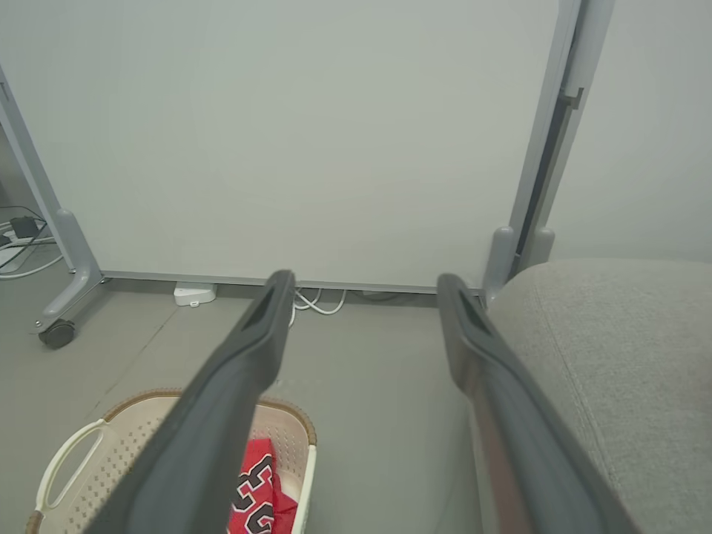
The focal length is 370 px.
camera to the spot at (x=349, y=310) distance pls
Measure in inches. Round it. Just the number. 35
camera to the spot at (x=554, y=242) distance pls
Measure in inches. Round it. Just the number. 29
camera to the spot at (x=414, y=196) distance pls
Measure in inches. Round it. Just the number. 28
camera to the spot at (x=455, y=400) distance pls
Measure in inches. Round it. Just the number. 26
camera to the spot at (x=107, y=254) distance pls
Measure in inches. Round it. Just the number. 34
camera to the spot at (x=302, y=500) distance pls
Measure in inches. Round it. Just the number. 15
